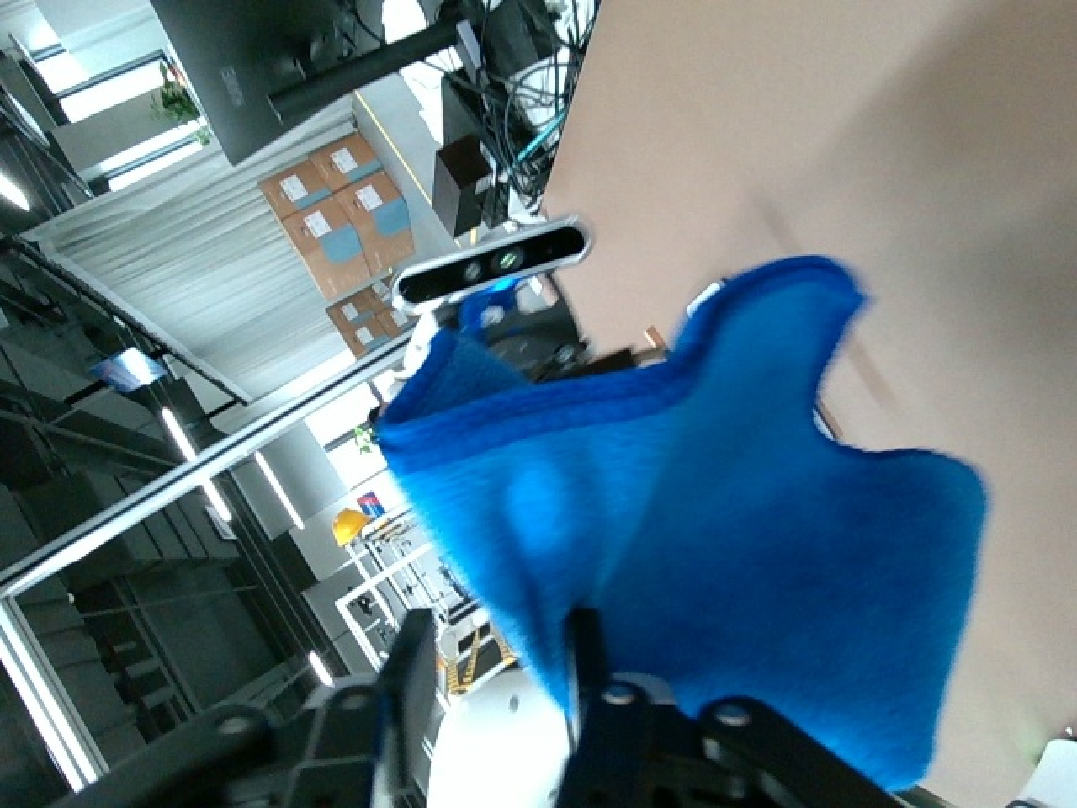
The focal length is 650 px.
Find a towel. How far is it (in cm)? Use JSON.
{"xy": [724, 539], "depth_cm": 16.9}
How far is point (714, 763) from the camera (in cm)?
10.4
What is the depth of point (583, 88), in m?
0.857
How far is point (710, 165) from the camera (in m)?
0.716
